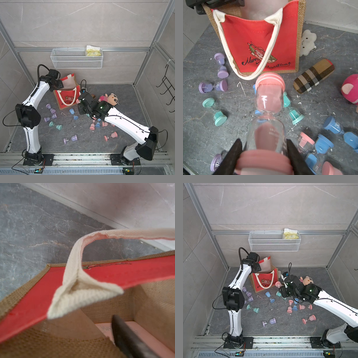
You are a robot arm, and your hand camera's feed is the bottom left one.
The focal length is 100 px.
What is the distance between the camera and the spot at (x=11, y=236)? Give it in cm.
I'd estimate 24.5 cm.
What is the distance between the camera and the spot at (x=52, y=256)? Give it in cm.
I'd estimate 27.1 cm.
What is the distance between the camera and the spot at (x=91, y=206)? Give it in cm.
I'd estimate 28.9 cm.
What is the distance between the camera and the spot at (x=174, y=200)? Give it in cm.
I'd estimate 23.1 cm.
